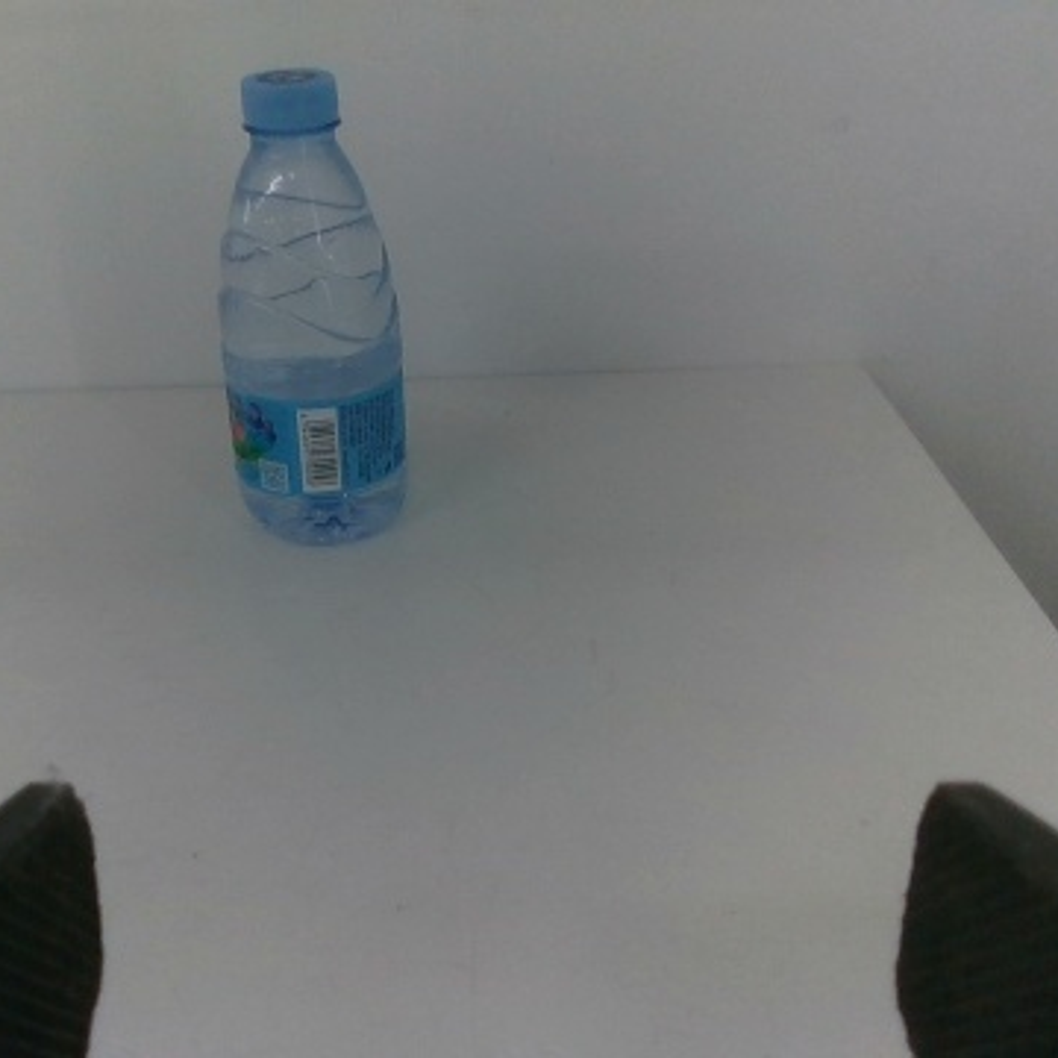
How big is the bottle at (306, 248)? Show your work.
Real size ≈ 16.6 cm
Edges: (298, 73), (321, 543)
Apparent size = √((321 − 298)² + (543 − 73)²) = 471 px
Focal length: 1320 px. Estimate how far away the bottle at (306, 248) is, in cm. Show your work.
Distance from the camera = focal length × real size ÷ apparent size = 1320 × 16.6 ÷ 471 = 46.5 cm
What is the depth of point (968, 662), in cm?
42.7
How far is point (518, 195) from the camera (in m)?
0.596
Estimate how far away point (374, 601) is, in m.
0.470
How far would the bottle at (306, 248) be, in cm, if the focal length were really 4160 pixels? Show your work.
Distance from the camera = focal length × real size ÷ apparent size = 4160 × 16.6 ÷ 471 = 146.6 cm
